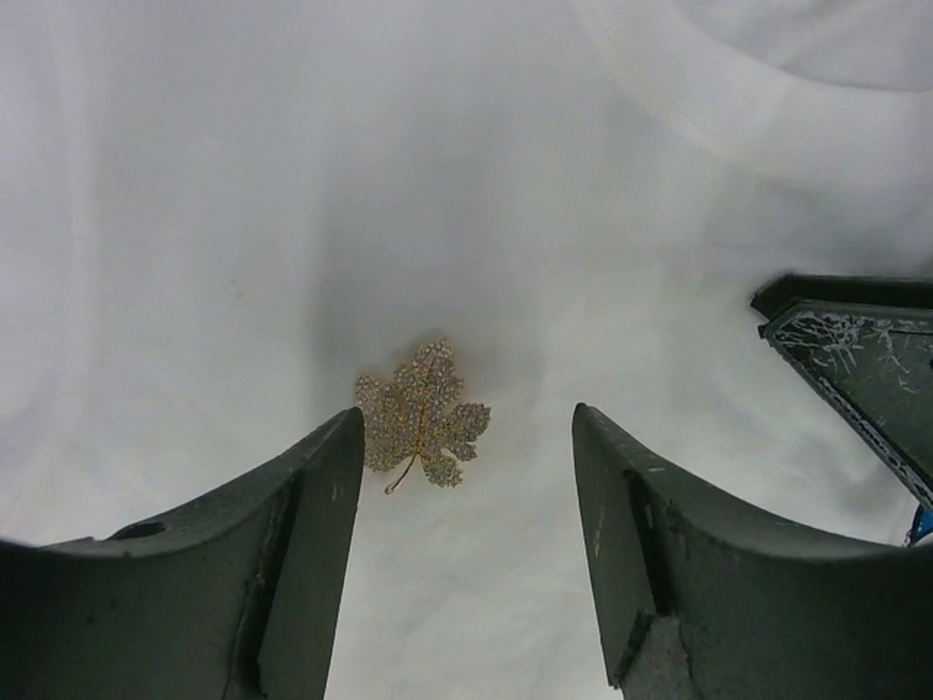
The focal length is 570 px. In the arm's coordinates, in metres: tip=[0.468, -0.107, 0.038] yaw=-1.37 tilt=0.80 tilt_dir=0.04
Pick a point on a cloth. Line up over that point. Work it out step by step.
Cloth: at (260, 196)
Spot straight below the gripper: (459, 410)
Gap right in the picture ≈ -0.053 m
Gap up in the picture ≈ 0.060 m
Picture right, in the arm's axes = (cos(yaw), sin(yaw)) = (cos(-1.37), sin(-1.37)) = (0.199, -0.980)
Picture up, in the arm's axes = (-sin(yaw), cos(yaw)) = (0.980, 0.199)
Move = gap right * picture right + gap up * picture up = -0.053 * (0.199, -0.980) + 0.060 * (0.980, 0.199) = (0.048, 0.064) m
Goal = tip + move = (0.468, -0.107) + (0.048, 0.064) = (0.516, -0.043) m
Distance to move = sqrt(0.048^2 + 0.064^2) = 0.080 m
Lined up already (within 0.02 m)? 0.080 >= 0.02, so no
